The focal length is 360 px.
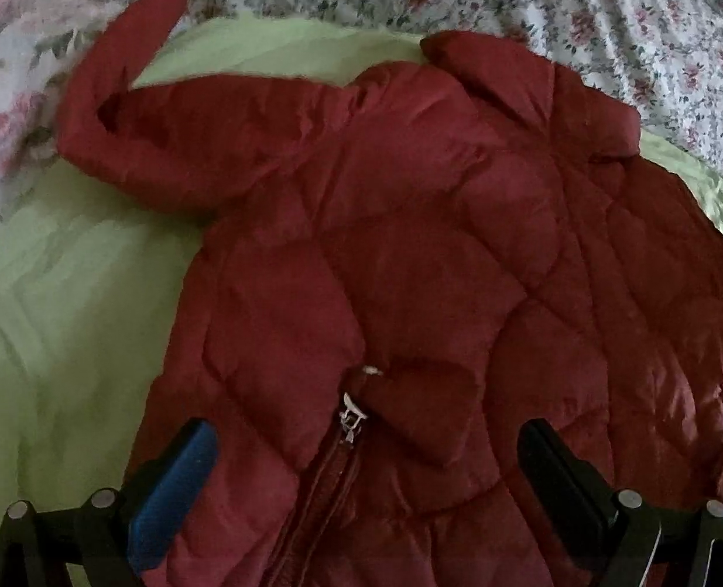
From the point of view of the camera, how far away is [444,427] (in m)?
0.14

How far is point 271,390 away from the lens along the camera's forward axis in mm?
144

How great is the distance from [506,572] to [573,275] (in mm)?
179

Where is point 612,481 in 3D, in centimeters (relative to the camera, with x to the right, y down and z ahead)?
(13.8, 10.1, 14.2)

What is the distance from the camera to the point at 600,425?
156 mm

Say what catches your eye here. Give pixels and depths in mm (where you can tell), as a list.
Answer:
- light green sheet (33, 345)
- floral quilt (589, 11)
- red quilted jacket (413, 298): 176 mm

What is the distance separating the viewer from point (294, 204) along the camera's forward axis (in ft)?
0.61

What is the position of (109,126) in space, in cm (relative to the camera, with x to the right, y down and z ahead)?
(-22.3, -15.3, 23.7)

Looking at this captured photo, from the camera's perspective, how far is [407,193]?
199 mm

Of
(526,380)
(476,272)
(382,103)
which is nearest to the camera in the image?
(526,380)

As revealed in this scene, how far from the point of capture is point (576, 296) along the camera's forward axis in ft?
0.65

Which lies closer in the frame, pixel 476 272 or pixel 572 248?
pixel 476 272

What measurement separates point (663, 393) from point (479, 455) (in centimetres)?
15.1

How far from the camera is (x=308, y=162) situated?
193 millimetres

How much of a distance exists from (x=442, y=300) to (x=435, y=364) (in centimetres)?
3.4

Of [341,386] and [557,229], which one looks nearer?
[341,386]

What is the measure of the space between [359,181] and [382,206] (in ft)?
0.06

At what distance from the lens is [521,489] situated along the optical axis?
13.4cm
